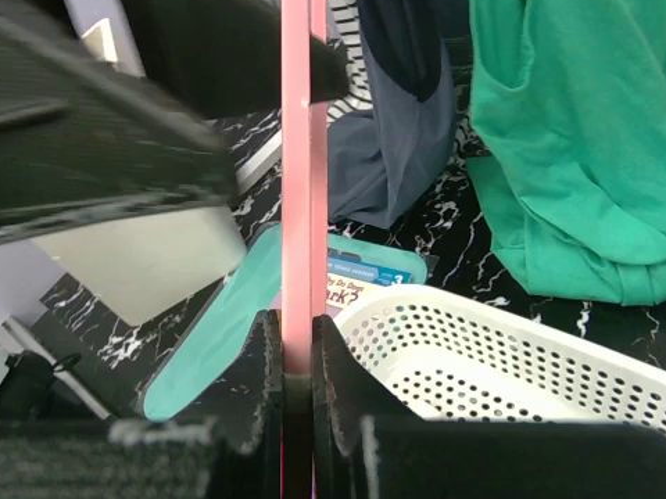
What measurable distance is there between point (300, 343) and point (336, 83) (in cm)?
9.0

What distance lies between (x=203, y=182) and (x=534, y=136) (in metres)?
0.407

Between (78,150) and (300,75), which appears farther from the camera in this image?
(300,75)

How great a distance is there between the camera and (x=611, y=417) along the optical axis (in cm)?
43.0

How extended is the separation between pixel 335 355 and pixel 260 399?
0.025 metres

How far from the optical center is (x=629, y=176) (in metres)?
0.499

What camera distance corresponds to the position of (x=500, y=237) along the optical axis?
0.588 m

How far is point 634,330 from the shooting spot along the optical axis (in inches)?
19.13

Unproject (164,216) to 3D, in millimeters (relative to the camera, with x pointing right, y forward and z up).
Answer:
(-201, 638, 39)

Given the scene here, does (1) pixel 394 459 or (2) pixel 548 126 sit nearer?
(1) pixel 394 459

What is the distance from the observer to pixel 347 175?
67.3cm

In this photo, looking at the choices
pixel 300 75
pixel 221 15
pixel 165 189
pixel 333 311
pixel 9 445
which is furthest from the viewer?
pixel 333 311

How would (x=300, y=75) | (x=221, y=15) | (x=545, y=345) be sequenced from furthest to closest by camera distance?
(x=545, y=345) > (x=221, y=15) > (x=300, y=75)

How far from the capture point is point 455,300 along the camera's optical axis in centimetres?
46.7

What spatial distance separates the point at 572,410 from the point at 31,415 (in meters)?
0.521

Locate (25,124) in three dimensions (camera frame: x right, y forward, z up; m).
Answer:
(-0.059, 0.100, 0.024)

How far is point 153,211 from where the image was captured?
10.6cm

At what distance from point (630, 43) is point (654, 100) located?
2.48 inches

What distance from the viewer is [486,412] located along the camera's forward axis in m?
0.481

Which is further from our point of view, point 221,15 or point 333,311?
point 333,311

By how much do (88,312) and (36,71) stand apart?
768 mm

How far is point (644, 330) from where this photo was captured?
48.3 centimetres

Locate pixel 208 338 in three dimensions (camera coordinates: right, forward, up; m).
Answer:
(-0.153, 0.660, -0.110)
